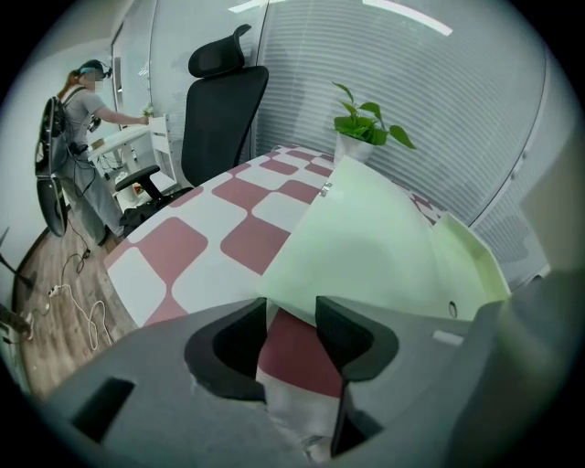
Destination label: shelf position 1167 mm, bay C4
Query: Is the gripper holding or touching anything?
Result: The edge of a pale green, folder-like object is at the gripper's jaw tips, but I can't tell for sure whether it is being gripped.
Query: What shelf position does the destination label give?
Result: The label gives a shelf position of 1167 mm.
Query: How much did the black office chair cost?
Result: I can't tell the chair's price from the photo.
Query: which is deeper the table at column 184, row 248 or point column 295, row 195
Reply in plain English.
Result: point column 295, row 195
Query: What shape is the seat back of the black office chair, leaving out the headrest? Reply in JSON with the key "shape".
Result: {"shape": "roughly rectangular with rounded corners"}
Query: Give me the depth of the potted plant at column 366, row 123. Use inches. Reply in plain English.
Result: I'd estimate 10.6 inches.
